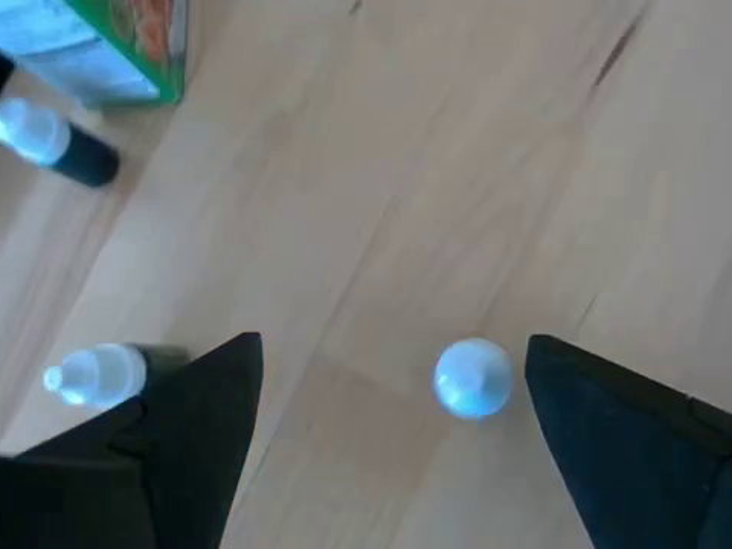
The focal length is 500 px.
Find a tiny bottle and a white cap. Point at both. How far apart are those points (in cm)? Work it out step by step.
Tiny bottle: pixel (28, 127), depth ~ 15.8 cm
White cap: pixel (96, 380), depth ~ 13.2 cm
Offset in the image plane ~ 8.4 cm
Depth offset = 15.8 - 13.2 = 2.6 cm
Straight-line distance = sqrt(offset in the image plane**2 + depth offset**2) = sqrt(8.4**2 + 2.6**2) = 8.8 cm
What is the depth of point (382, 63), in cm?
17.1
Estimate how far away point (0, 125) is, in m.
0.154
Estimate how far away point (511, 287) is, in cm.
14.7
